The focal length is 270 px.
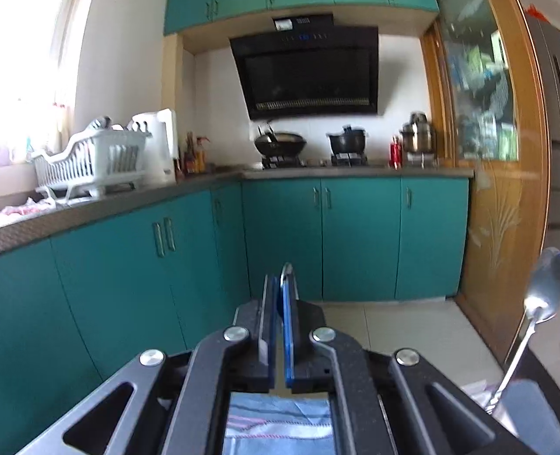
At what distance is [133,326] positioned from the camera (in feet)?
1.93

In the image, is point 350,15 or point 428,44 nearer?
point 350,15

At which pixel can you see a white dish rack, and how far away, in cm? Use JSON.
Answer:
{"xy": [89, 162], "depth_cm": 56.4}

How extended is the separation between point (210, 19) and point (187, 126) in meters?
0.77

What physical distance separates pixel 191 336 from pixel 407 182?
1216 millimetres

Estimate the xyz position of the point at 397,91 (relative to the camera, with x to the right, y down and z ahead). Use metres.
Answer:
(0.841, -0.957, 1.602)

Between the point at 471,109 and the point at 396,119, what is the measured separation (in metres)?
0.60

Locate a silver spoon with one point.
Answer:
(540, 302)

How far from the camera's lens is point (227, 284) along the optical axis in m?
1.22

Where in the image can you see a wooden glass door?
(492, 196)

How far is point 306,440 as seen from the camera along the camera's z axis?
0.895ft

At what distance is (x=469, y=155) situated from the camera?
4.020 feet

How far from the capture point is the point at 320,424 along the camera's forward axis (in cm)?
30.1

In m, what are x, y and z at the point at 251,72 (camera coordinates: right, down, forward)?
(-0.181, -0.982, 1.506)

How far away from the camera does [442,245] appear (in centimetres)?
130.6

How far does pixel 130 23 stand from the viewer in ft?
3.33

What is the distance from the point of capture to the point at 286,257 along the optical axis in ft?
4.83

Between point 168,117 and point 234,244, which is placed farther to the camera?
point 234,244

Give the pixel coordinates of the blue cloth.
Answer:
[278,450]

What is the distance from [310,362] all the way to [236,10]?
5.919 ft

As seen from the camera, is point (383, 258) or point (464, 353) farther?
point (383, 258)
